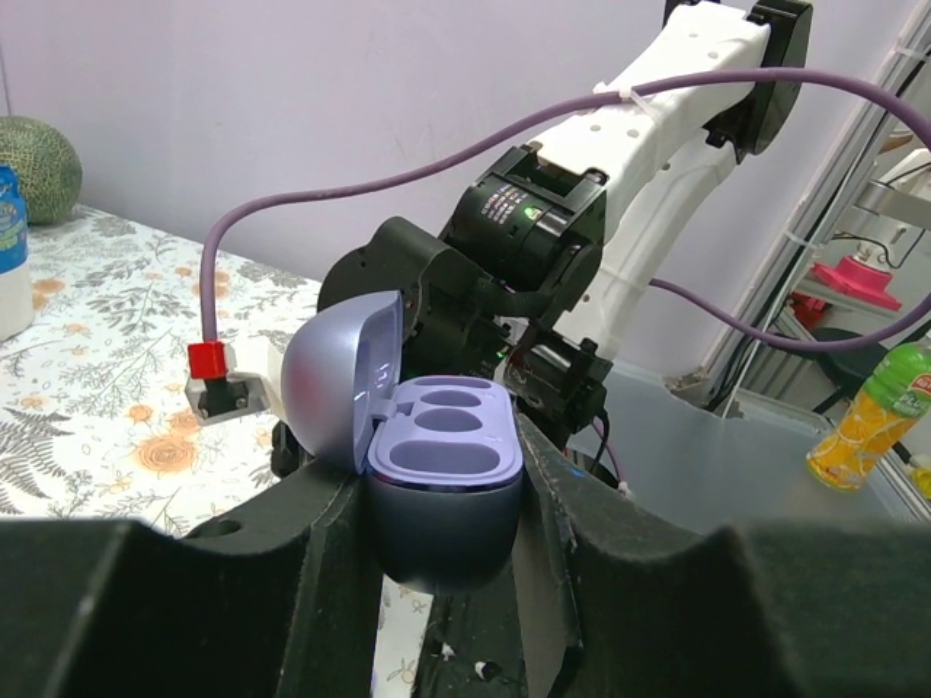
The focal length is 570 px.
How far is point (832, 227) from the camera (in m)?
0.66
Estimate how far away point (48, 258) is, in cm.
64.6
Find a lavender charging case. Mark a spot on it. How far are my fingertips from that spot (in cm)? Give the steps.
Where the fingertips would meet: pixel (448, 423), depth ~ 14.9 cm
Lavender charging case: pixel (431, 442), depth ~ 10.0 cm
Forward = object depth - fingertip depth = 10.0 - 14.9 = -4.9 cm
Right of the fingertips ~ -0.3 cm
Down from the fingertips ~ -0.3 cm
Distance = sqrt(forward**2 + right**2 + down**2) = sqrt((-4.9)**2 + (-0.3)**2 + (-0.3)**2) = 4.9 cm
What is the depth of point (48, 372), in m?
0.49
